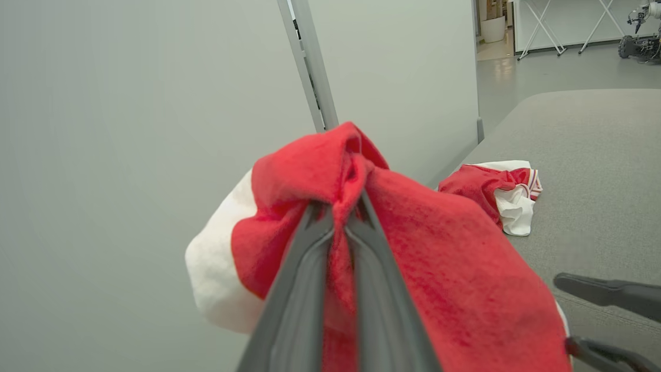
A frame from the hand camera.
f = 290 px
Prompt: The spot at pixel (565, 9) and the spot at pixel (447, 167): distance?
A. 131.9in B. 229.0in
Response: A

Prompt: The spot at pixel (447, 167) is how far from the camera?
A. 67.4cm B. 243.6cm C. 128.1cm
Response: C

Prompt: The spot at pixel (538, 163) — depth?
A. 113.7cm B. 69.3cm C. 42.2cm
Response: B

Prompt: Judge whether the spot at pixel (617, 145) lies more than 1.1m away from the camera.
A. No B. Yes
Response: A

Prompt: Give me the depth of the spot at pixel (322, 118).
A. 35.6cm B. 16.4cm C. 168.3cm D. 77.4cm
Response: D

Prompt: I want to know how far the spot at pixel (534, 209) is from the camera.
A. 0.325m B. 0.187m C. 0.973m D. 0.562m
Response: D

